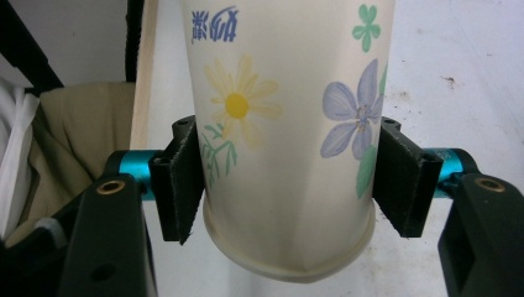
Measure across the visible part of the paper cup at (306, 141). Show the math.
Physical size ≈ 5.7 cm
Opposite edges: (199, 141), (378, 141)
Size in the image = 378 - 199 = 179 px
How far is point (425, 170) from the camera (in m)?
0.075
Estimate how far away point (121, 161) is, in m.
0.081
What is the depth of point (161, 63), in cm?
22.8
